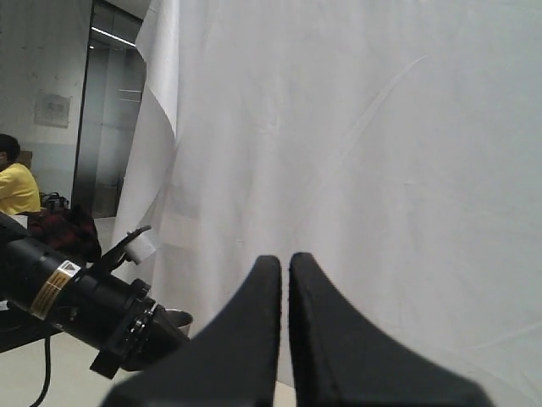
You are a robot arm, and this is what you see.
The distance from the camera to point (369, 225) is 31.7 in.
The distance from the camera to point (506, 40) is 28.1 in.
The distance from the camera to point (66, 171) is 205.3 in.
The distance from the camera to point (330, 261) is 32.9 in.
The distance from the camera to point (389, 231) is 31.1 in.
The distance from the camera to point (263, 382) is 2.2 in.
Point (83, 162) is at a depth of 210.0 in.
